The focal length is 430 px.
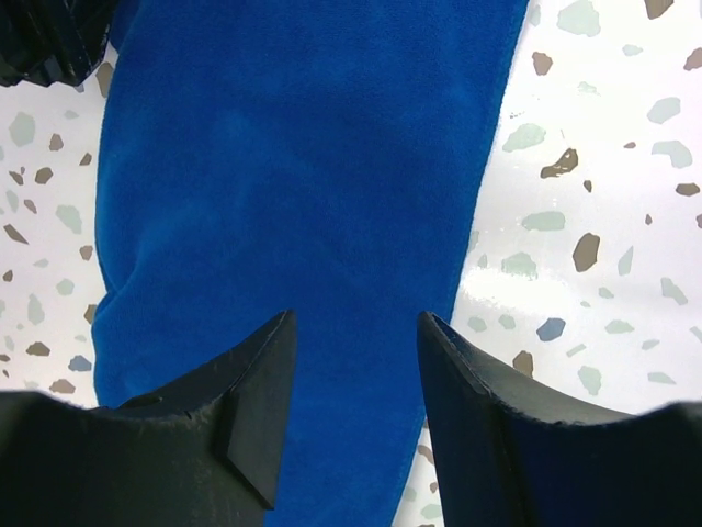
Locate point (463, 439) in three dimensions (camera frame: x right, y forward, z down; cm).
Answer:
(2.1, 8.6, 3.4)

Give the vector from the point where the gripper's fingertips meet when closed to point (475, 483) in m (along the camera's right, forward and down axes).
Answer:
(0.022, -0.072, 0.021)

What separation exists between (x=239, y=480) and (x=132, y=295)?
0.669 ft

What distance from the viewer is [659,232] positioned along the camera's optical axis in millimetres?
214

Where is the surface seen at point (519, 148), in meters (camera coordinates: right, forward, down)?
(0.079, 0.214, -0.060)

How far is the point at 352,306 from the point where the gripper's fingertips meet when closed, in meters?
0.095

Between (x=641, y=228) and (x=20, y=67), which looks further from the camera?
(x=641, y=228)

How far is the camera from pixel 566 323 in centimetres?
23.4

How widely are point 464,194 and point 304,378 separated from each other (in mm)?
141

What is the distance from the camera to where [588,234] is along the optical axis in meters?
0.220

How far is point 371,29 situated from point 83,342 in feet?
0.871

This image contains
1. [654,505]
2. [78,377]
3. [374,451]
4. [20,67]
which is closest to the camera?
[654,505]

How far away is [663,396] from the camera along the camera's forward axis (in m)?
0.236

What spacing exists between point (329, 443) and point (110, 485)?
24.1 cm

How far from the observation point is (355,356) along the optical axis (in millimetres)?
252

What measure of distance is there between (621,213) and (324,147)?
154 mm

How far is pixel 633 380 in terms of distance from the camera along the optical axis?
0.237 metres

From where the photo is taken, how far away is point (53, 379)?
30.1 cm

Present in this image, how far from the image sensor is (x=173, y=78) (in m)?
0.223

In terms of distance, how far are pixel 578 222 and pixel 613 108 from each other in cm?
5.6

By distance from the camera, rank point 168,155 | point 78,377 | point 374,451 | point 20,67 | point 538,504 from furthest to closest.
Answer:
point 78,377 → point 374,451 → point 168,155 → point 20,67 → point 538,504

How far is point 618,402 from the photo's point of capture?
24.1 centimetres

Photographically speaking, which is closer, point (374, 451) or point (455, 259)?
point (455, 259)

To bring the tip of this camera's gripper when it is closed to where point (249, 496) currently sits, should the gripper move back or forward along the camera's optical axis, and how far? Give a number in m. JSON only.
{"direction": "back", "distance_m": 0.061}

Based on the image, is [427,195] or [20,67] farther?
[427,195]

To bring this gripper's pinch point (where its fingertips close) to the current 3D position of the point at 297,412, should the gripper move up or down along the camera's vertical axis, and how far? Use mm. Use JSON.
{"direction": "down", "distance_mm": 70}

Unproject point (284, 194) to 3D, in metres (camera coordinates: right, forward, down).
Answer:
(-0.040, 0.231, -0.040)
